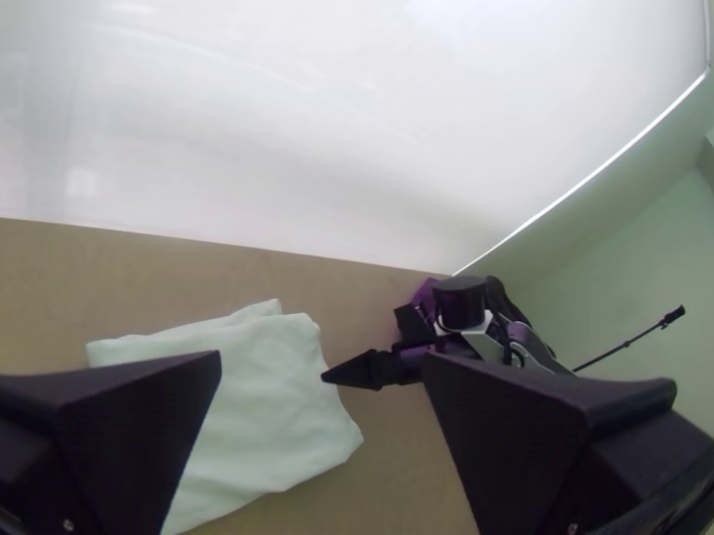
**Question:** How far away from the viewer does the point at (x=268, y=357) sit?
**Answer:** approx. 39.4 centimeters

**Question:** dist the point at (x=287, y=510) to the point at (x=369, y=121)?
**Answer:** approx. 59.3 centimeters

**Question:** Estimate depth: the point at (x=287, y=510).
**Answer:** approx. 34.2 centimeters

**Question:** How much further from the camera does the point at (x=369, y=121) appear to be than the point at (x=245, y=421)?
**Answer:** approx. 18.2 centimeters

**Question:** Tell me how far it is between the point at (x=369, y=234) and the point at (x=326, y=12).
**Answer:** approx. 55.7 centimeters

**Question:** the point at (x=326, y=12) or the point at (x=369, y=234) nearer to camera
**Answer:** the point at (x=326, y=12)

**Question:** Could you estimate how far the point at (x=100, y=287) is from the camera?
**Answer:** approx. 33.6 centimeters

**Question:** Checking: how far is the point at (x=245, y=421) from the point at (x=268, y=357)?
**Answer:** approx. 8.4 centimeters

